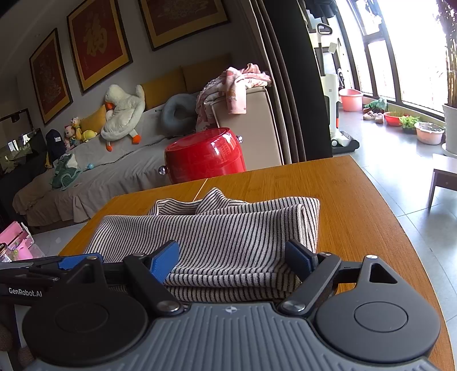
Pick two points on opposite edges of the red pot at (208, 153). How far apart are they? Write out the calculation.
Real size ≈ 24.0 cm
Opposite edges: (165, 161), (240, 147)
Size in the image = sqrt((240 - 165)^2 + (161 - 147)^2) = 76 px
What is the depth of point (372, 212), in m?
0.195
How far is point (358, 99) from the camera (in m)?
2.669
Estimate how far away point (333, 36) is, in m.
1.264
